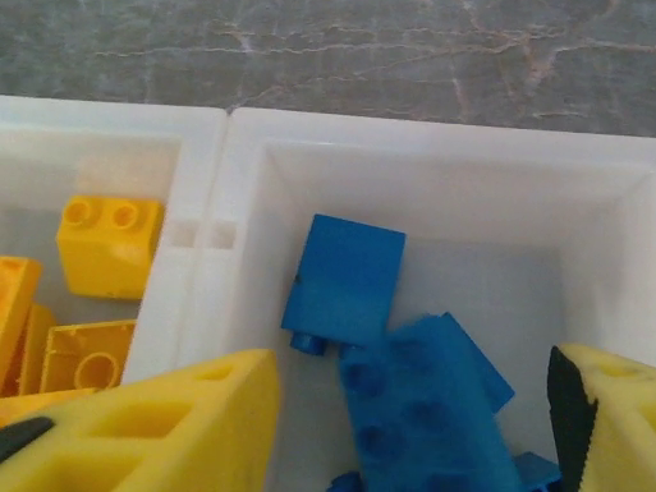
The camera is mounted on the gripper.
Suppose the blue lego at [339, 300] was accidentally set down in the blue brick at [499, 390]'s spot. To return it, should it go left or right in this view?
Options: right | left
left
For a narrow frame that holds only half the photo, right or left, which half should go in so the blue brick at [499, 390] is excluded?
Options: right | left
left
